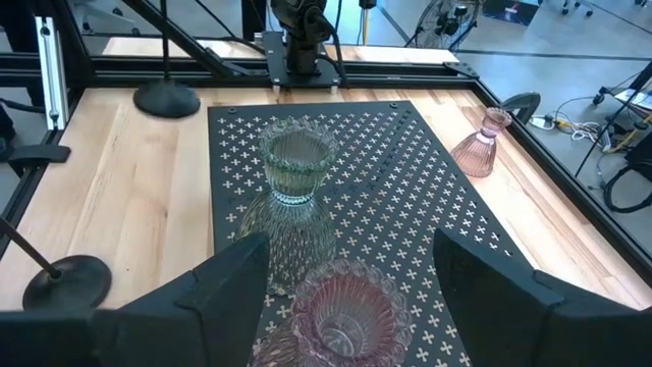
TCP correction for the black holder located at (x=68, y=286): 245 mm left and 137 mm down
